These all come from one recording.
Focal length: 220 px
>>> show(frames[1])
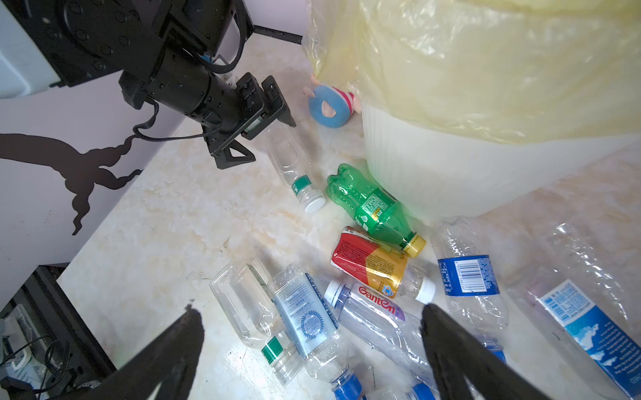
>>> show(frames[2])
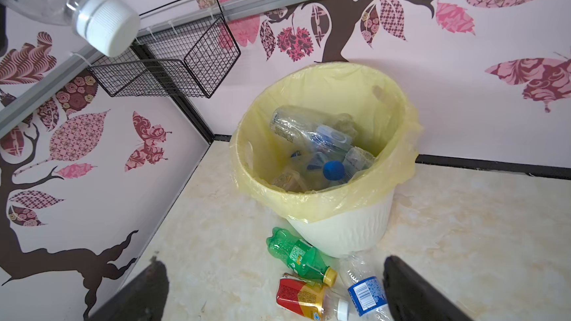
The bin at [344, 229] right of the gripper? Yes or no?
yes
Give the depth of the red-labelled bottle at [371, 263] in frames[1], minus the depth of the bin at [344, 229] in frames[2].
-2 inches
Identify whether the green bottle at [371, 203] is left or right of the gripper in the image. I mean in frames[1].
right
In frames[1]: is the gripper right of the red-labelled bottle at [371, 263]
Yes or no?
no
